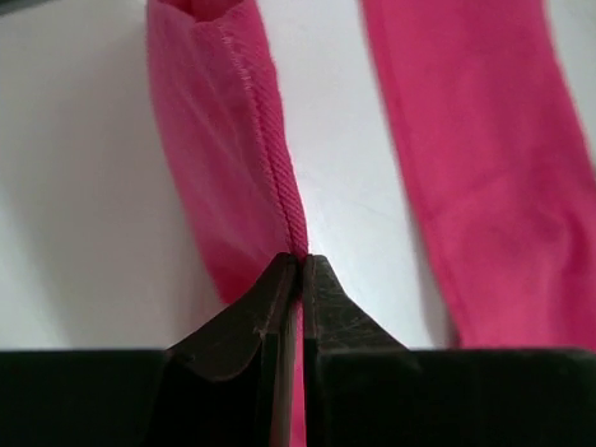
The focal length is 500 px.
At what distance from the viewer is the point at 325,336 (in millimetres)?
84

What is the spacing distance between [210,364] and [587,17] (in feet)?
1.80

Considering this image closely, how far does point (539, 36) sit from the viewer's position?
1.437 feet

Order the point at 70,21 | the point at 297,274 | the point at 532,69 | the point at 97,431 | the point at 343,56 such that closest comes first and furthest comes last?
1. the point at 97,431
2. the point at 297,274
3. the point at 70,21
4. the point at 343,56
5. the point at 532,69

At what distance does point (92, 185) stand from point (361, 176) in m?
0.19

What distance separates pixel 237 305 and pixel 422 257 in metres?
0.34

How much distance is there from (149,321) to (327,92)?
197 mm

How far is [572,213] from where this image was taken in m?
0.46

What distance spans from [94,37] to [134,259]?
0.13 metres

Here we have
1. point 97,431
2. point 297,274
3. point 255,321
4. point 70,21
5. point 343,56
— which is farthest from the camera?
point 343,56

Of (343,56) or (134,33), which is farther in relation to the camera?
(343,56)

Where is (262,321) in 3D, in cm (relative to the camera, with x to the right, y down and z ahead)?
(-0.6, 1.8, 9.3)

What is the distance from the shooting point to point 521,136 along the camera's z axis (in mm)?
444

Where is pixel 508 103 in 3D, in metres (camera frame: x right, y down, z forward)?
(0.189, -0.107, 0.433)

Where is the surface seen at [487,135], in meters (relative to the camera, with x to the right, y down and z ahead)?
(0.166, -0.077, 0.427)

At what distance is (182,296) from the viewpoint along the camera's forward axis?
328mm

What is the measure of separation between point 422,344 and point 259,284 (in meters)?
0.35

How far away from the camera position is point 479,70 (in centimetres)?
41.4

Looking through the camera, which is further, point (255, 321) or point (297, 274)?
point (297, 274)

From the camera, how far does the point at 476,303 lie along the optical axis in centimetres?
43.1

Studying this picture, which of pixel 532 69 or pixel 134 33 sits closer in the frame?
pixel 134 33

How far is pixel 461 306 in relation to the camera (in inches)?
16.80

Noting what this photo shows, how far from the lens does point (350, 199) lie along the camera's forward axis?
14.80 inches
